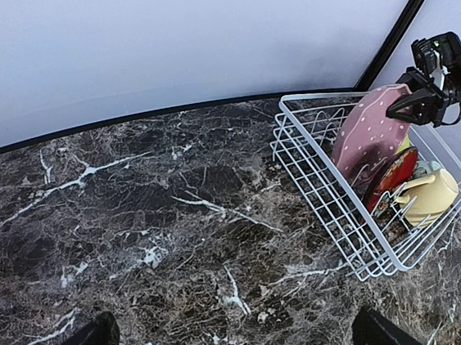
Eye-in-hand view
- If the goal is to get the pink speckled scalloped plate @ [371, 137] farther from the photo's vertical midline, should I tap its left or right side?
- Left.
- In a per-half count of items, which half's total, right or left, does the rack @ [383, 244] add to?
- Right.
